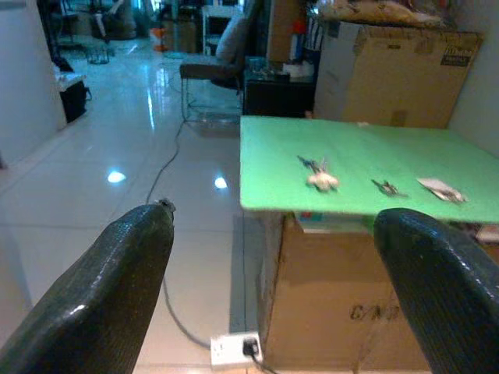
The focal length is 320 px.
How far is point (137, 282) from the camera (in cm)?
7.2
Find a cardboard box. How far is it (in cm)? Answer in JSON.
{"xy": [399, 77], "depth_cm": 85.3}
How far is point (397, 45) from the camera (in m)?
0.810
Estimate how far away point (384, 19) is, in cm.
85.5
